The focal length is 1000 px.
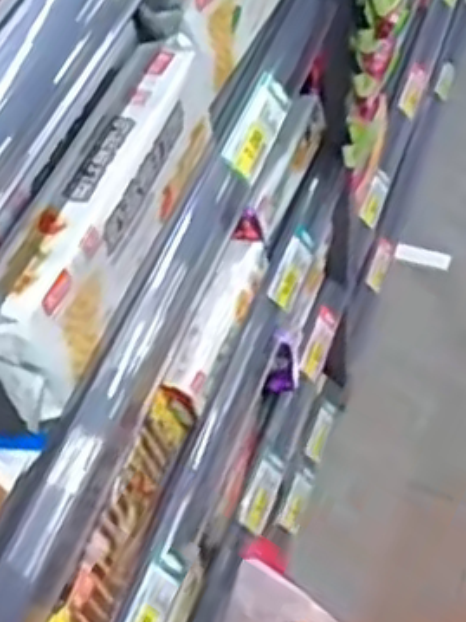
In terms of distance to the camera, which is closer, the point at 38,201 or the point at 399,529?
the point at 38,201

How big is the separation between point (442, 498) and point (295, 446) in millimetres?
236

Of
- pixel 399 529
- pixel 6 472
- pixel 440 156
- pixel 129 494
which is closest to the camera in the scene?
pixel 6 472

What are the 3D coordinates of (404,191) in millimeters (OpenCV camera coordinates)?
(276, -192, 1603)

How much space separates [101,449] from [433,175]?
102.3cm

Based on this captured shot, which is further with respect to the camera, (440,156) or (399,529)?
(440,156)

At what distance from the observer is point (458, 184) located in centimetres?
164.6

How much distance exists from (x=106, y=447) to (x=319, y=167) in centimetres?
39.1

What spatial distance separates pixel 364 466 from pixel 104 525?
719mm

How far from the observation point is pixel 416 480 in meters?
1.450

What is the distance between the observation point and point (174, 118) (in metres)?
0.621

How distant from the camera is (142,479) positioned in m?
0.813

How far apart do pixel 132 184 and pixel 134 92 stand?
0.061 m

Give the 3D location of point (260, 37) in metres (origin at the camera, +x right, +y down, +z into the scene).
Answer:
(0.021, -0.207, 0.742)

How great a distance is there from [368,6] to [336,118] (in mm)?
176

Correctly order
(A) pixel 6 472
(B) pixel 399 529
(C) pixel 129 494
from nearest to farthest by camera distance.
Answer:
1. (A) pixel 6 472
2. (C) pixel 129 494
3. (B) pixel 399 529

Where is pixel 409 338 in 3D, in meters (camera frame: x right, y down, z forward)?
(0.257, 0.038, 1.484)

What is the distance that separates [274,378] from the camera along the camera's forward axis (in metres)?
1.114

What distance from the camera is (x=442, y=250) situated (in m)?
1.564

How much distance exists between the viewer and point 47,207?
56.6 cm

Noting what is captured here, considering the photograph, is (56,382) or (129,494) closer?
(56,382)

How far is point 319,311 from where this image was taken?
1.206 metres

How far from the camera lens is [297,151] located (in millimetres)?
975
